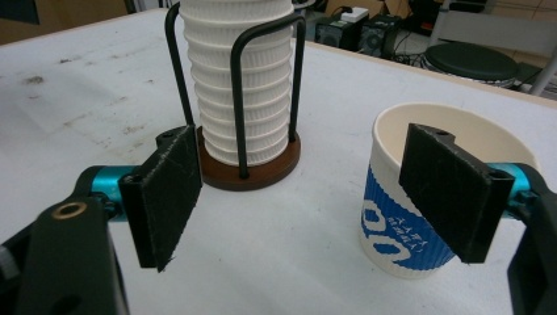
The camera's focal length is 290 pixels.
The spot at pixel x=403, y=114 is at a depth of 7 inches.
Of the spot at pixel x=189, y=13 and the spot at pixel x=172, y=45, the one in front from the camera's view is the spot at pixel x=189, y=13.
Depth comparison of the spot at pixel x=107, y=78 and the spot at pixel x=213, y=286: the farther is the spot at pixel x=107, y=78.
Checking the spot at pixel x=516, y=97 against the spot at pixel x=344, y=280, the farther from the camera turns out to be the spot at pixel x=516, y=97.
